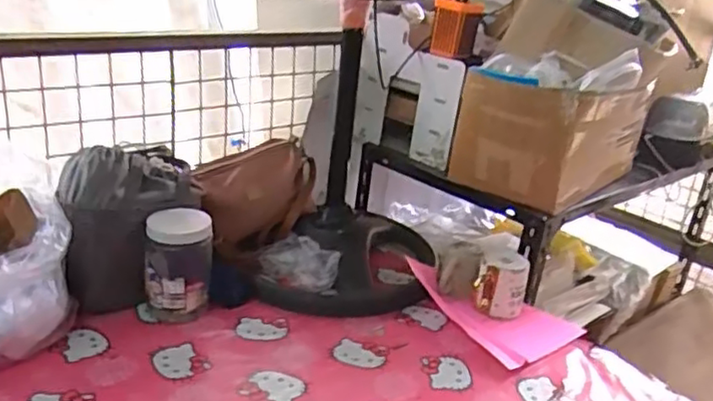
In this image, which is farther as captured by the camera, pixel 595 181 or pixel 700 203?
pixel 700 203

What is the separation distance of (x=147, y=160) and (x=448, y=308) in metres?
0.55

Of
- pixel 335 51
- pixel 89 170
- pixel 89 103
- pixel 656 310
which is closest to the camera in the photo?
pixel 89 170

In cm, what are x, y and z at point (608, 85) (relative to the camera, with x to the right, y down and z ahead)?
(40.9, -18.6, 107.5)

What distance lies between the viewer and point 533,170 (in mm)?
1109

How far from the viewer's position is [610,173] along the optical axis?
1288 millimetres

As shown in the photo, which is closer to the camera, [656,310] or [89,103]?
[89,103]

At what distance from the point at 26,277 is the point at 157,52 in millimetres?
447

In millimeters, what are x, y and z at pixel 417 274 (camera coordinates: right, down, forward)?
(106, 130, 1155)

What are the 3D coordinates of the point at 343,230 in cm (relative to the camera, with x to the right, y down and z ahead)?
(-2.3, 5.6, 121.5)

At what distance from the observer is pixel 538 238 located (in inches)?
44.92

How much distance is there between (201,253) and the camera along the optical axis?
996 millimetres

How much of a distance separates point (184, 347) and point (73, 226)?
24.5 cm

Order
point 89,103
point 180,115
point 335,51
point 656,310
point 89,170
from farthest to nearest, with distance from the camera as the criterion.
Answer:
point 656,310
point 335,51
point 180,115
point 89,103
point 89,170

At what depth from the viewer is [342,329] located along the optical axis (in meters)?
1.04

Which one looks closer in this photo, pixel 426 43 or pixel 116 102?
pixel 116 102

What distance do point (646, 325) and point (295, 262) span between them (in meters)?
0.93

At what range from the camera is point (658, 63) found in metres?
1.16

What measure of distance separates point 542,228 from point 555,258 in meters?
0.29

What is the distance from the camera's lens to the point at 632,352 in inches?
59.62

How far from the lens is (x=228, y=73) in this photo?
49.06 inches

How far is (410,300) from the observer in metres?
1.13

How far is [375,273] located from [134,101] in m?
0.54
